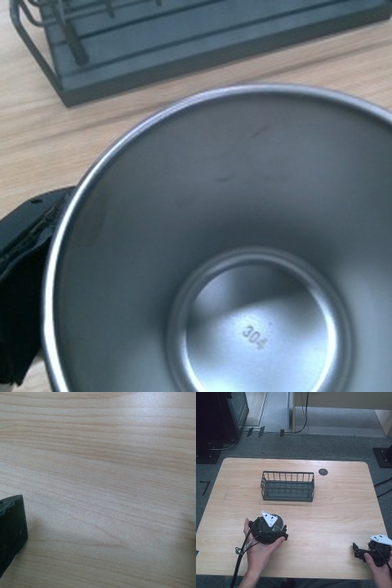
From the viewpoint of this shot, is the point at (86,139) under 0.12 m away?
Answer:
No.
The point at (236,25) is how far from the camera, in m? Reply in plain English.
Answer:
Measured from the camera, the point at (236,25) is 0.228 m away.
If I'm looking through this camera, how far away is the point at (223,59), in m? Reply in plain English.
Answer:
Looking through the camera, the point at (223,59) is about 0.230 m away.
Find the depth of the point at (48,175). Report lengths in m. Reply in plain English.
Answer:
The depth of the point at (48,175) is 0.210 m.
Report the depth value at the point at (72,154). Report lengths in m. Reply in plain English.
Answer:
The distance between the lens and the point at (72,154) is 0.215 m.
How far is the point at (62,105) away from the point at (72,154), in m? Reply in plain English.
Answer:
The vector from the point at (62,105) to the point at (72,154) has a length of 0.043 m.
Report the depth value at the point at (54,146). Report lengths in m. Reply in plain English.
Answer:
Looking through the camera, the point at (54,146) is about 0.221 m away.
